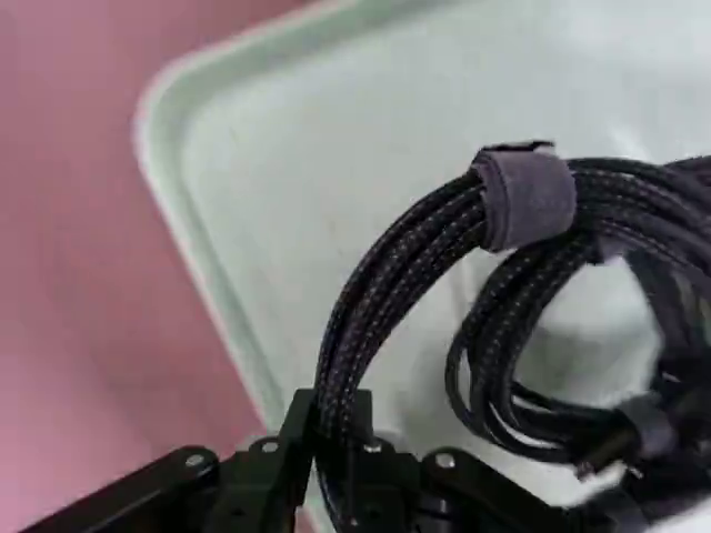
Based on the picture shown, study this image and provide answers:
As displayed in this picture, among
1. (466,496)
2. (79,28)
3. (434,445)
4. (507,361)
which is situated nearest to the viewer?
(466,496)

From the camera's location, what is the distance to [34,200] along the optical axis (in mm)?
201

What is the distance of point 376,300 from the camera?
12.4 cm

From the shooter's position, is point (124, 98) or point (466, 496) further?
point (124, 98)

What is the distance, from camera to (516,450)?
16.9 centimetres

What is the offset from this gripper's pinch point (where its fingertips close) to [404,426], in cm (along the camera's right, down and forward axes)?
(3.3, 3.1, 7.2)

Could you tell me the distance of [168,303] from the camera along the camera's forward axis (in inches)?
8.40

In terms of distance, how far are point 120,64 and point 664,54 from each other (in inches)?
9.43

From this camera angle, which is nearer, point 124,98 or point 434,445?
point 124,98

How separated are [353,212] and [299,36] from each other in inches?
3.12

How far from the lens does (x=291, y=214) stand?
20.3 centimetres

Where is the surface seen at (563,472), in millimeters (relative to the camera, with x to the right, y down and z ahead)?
(111, 107, 229)

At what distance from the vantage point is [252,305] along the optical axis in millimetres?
213

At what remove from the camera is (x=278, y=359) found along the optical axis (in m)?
0.220

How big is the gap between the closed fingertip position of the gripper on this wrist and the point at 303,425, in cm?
3.3

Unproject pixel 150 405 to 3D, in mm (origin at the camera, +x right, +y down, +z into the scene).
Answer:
(-109, 70, 226)

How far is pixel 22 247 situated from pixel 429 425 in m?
0.221

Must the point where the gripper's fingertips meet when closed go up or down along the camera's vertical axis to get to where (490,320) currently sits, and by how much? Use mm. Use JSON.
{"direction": "up", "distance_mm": 34}

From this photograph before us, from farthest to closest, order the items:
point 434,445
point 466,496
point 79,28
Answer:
point 434,445 → point 79,28 → point 466,496

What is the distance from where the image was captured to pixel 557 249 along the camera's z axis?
0.438ft

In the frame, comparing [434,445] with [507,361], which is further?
[434,445]

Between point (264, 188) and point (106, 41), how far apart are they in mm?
91

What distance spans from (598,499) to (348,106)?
0.622 ft

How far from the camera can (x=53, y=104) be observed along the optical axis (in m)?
0.191

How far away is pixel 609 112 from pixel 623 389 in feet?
0.458

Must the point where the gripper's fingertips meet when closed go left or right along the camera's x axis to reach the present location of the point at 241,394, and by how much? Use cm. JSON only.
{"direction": "left", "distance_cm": 5.2}

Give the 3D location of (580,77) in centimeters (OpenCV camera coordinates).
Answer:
(9.9, -8.7, 19.0)
